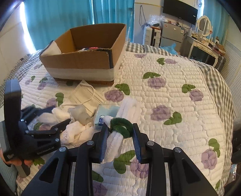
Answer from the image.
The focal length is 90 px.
Of the cardboard box at (84, 60) and the lacy white cloth at (75, 129), the one with the larger depth is the cardboard box.
The face mask at (86, 95) lies at roughly 21.2 cm from the camera.
In the real scene, the cardboard box at (84, 60) and the quilted bedspread at (173, 90) are separated by 22.0 cm, point to point.
Of the quilted bedspread at (173, 90) and pixel (135, 67), the lower depth value goes to the quilted bedspread at (173, 90).
Comparing how far pixel (111, 166) and pixel (54, 100) are from the camera, the farther is pixel (54, 100).
The distance between the lens and pixel (145, 113) is 19.4 cm.
The distance separating the face mask at (86, 95) and the lacy white cloth at (75, 129) is roughly 9.4 cm.
